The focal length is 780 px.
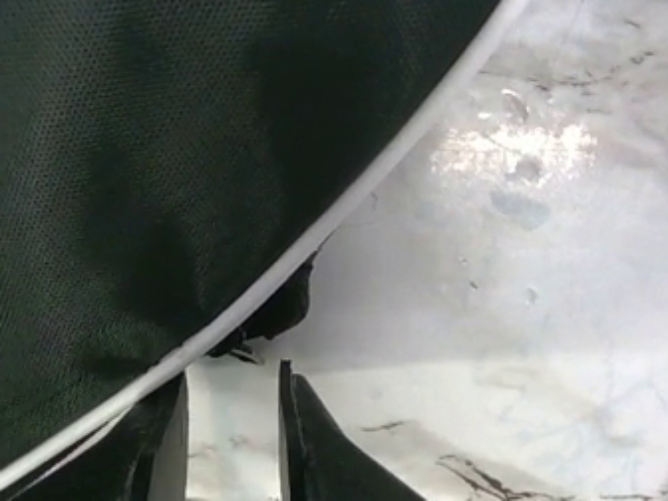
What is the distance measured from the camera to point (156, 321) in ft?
0.40

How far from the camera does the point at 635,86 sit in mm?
126

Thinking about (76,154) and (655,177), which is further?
(655,177)

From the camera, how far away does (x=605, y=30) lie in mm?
122

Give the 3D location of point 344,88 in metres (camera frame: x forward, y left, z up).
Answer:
(0.110, -0.001, 0.022)

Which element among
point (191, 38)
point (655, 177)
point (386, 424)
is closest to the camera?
point (191, 38)

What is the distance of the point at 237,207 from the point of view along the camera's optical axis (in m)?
0.12

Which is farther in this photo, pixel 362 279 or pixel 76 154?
pixel 362 279

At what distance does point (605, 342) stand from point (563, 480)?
1.47 inches

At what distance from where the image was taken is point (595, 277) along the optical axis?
14.4 cm

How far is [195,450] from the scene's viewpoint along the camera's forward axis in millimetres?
169

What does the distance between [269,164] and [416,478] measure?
0.295 ft

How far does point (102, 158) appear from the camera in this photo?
0.11 metres

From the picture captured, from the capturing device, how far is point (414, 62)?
10.9 centimetres

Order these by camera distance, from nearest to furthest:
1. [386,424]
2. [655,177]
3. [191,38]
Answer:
[191,38] < [655,177] < [386,424]

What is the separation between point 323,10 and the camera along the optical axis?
0.345ft

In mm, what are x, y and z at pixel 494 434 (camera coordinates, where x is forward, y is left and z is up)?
(164, -33, -38)

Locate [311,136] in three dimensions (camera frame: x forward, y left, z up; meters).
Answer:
(0.112, 0.003, 0.016)

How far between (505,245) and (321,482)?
0.07 m

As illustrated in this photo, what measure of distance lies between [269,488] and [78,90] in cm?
10.3

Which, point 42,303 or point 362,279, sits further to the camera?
point 362,279

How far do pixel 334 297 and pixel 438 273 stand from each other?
0.064ft

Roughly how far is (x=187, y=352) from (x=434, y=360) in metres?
0.05
